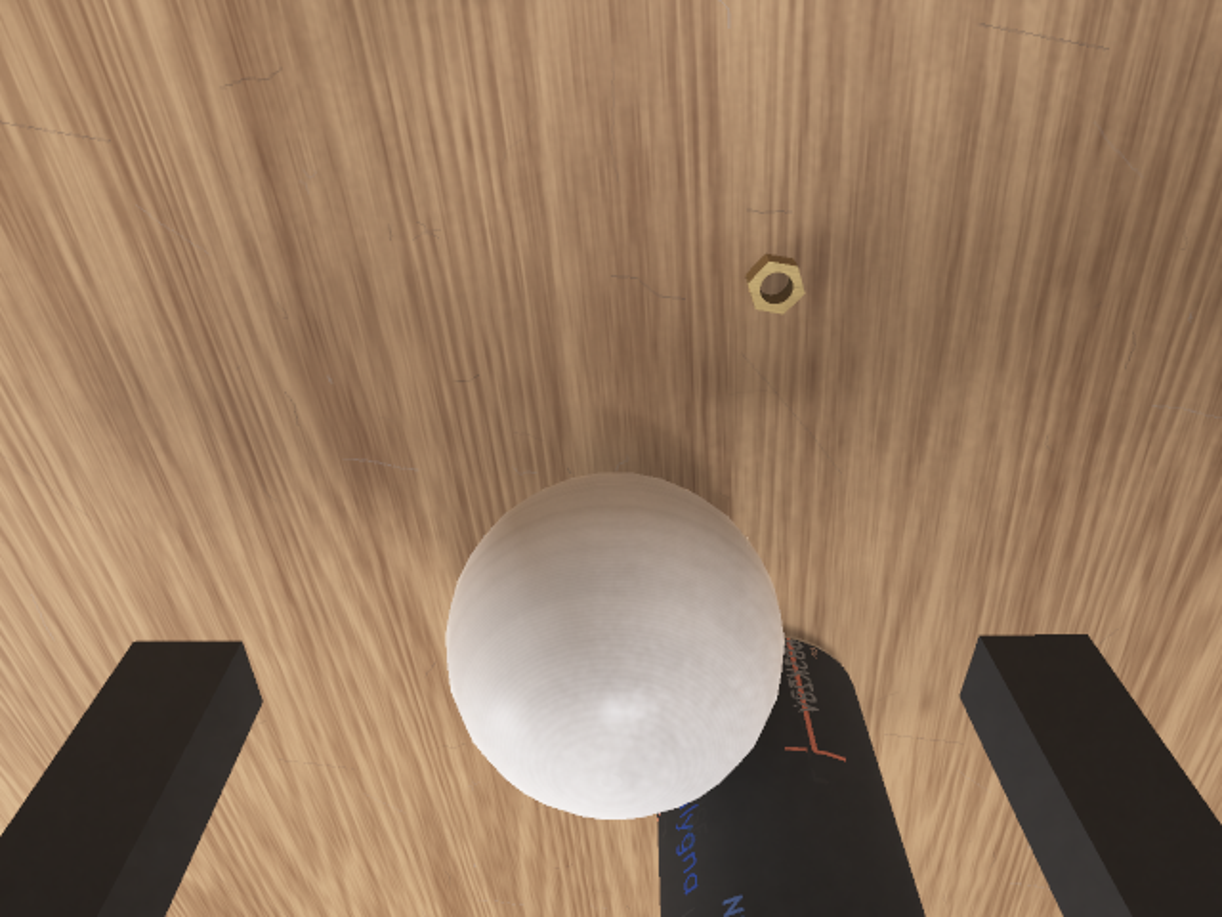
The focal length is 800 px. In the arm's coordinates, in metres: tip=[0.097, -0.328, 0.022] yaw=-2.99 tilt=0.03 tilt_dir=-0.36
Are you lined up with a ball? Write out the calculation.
Ball: pixel (615, 646)
Where the gripper would land: (618, 389)
Gap right in the image ≈ 0.001 m
Gap up in the image ≈ -0.016 m
Image right, in the arm's axes = (cos(yaw), sin(yaw)) = (cos(-2.99), sin(-2.99)) = (-0.989, -0.151)
Image up, in the arm's axes = (-sin(yaw), cos(yaw)) = (0.151, -0.989)
Move = gap right · image right + gap up · image up = 0.001 · (-0.989, -0.151) + (-0.016) · (0.151, -0.989) = (-0.003, 0.016) m
Goal = tip + move = (0.097, -0.328) + (-0.003, 0.016) = (0.094, -0.312) m
Distance to move = √((-0.003)² + 0.016²) = 0.016 m
Lined up (within 0.02 m)? 0.016 < 0.02, so yes
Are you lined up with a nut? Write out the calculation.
Nut: pixel (785, 295)
Where the gripper would land: (618, 389)
Gap right in the image ≈ 0.033 m
Gap up in the image ≈ 0.022 m
Image right, in the arm's axes = (cos(yaw), sin(yaw)) = (cos(-2.99), sin(-2.99)) = (-0.989, -0.151)
Image up, in the arm's axes = (-sin(yaw), cos(yaw)) = (0.151, -0.989)
Move = gap right · image right + gap up · image up = 0.033 · (-0.989, -0.151) + 0.022 · (0.151, -0.989) = (-0.029, -0.027) m
Goal = tip + move = (0.097, -0.328) + (-0.029, -0.027) = (0.068, -0.355) m
Distance to move = √((-0.029)² + (-0.027)²) = 0.040 m
Lined up (within 0.02 m)? 0.040 ≥ 0.02, so no
